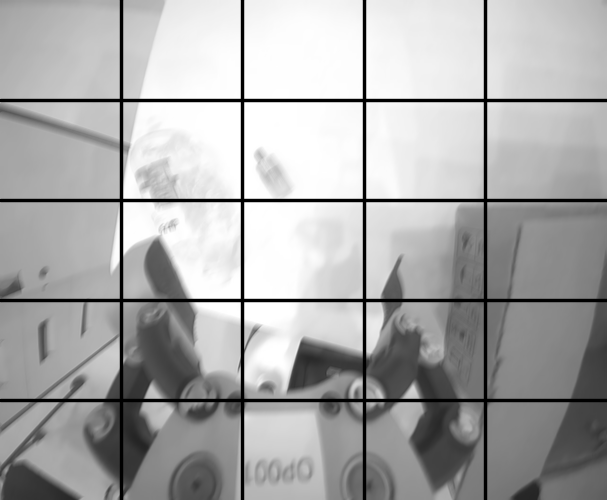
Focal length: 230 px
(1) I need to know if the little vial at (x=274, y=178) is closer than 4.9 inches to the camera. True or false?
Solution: False.
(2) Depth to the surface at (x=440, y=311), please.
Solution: Approx. 12.1 inches.
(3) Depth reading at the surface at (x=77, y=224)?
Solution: Approx. 21.9 inches.
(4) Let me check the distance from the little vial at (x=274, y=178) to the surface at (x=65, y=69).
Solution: Approx. 48.3 inches.
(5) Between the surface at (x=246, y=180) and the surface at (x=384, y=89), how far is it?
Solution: Approx. 7.9 inches.
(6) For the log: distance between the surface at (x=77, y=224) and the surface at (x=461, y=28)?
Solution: Approx. 33.2 inches.
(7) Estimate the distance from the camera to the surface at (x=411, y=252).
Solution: Approx. 11.6 inches.
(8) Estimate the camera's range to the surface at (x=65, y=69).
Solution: Approx. 32.0 inches.
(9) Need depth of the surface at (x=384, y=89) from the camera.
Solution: Approx. 10.4 inches.
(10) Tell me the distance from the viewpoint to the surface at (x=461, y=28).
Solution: Approx. 9.7 inches.
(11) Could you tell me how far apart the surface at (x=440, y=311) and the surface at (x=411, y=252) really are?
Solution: Approx. 3.9 inches.
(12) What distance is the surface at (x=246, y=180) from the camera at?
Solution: Approx. 11.3 inches.
